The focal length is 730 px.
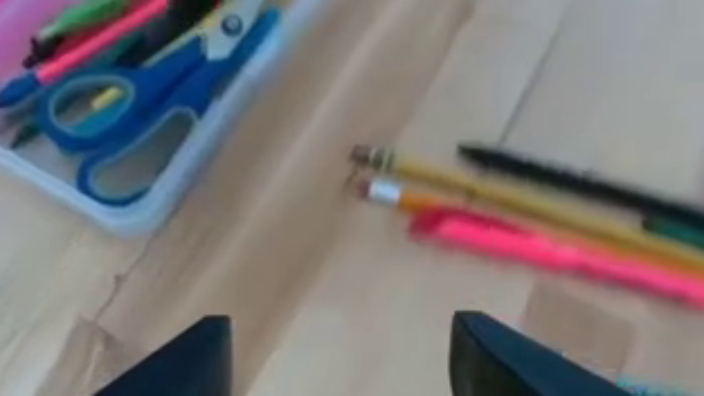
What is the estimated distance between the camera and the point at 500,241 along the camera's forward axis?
1.108 feet

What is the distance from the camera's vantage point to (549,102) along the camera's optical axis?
1.271 feet

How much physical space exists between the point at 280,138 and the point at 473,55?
0.378 ft

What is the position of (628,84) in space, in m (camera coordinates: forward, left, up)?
(0.395, -0.142, 0.059)

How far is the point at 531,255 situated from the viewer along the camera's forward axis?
0.34 metres

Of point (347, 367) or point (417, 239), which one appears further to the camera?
point (417, 239)

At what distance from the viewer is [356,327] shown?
1.058 ft

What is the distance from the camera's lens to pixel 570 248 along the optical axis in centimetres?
34.0

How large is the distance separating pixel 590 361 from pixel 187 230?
189mm

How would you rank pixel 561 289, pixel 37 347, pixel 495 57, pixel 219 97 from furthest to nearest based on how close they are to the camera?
pixel 495 57, pixel 219 97, pixel 561 289, pixel 37 347

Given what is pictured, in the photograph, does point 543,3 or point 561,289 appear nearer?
point 561,289

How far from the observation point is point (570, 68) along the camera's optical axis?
0.40 meters

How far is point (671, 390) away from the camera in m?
0.32

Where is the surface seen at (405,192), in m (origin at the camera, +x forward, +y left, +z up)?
(0.358, -0.025, 0.002)

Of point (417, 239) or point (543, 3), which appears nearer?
point (417, 239)

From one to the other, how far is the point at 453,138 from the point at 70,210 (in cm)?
19.3

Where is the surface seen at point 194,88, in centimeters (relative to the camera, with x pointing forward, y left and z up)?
(35.6, 7.8, 5.4)

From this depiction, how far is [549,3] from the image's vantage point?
16.59 inches

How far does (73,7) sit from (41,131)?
75 millimetres

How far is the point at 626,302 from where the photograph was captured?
0.34 metres

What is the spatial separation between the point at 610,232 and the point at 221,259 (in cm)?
18.0

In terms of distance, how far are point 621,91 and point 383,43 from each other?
0.13m

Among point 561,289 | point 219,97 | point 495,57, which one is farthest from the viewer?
point 495,57
